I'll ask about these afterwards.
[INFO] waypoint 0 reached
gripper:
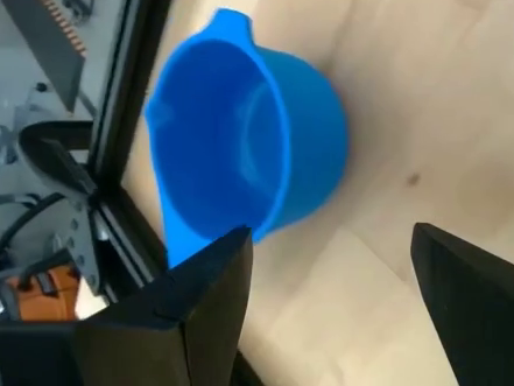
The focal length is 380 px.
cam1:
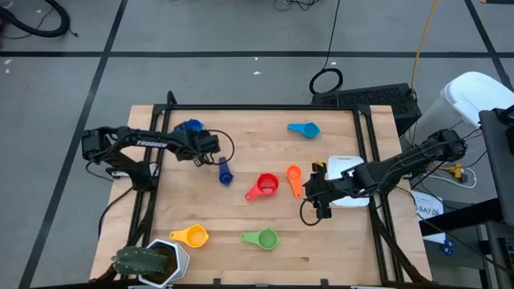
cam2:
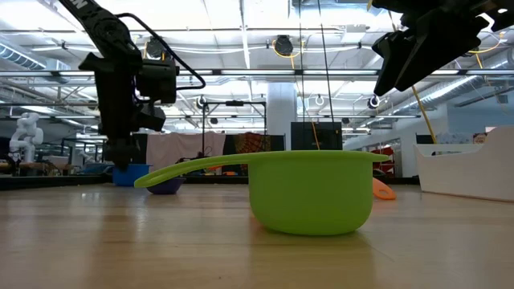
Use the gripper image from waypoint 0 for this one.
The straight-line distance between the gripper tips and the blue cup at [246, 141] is eighty-eight millimetres.
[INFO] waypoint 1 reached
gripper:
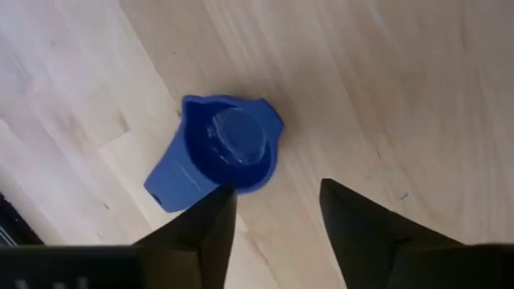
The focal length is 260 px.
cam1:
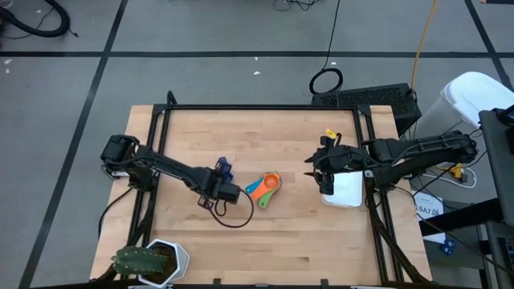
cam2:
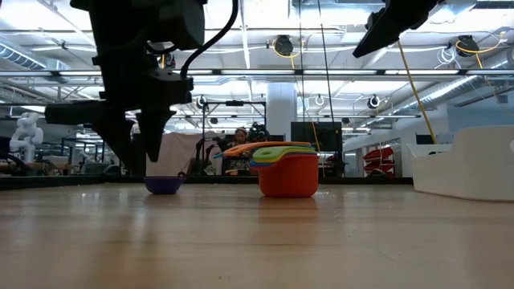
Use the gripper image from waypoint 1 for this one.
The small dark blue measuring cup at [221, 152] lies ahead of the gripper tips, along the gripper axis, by thirty-eight millimetres.
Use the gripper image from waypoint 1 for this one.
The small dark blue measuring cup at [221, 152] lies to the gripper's left.
